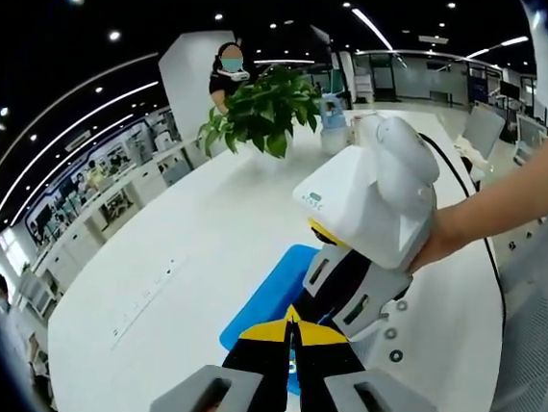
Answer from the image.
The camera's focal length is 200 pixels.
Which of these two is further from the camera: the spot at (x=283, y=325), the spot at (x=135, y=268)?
Between the spot at (x=283, y=325) and the spot at (x=135, y=268), the object deeper in the scene is the spot at (x=135, y=268).

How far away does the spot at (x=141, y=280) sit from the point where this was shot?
The spot at (x=141, y=280) appears at a camera distance of 15.1 inches.

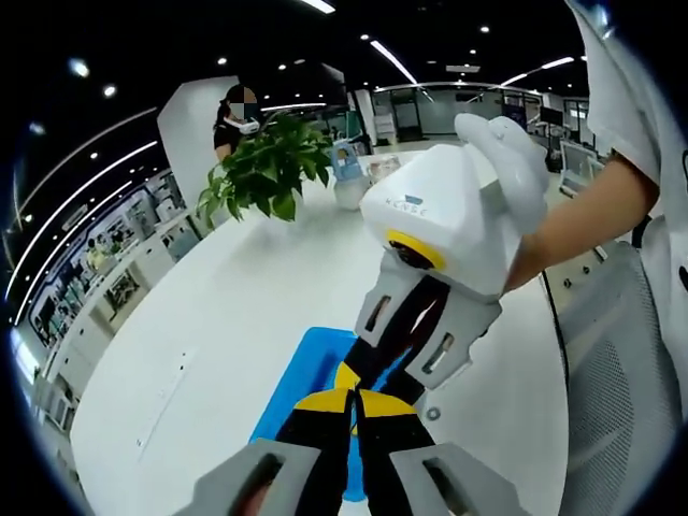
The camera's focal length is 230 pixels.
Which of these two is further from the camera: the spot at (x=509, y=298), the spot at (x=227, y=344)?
Between the spot at (x=509, y=298) and the spot at (x=227, y=344), the object deeper in the scene is the spot at (x=227, y=344).

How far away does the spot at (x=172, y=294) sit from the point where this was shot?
The spot at (x=172, y=294) appears at a camera distance of 21.2 inches.

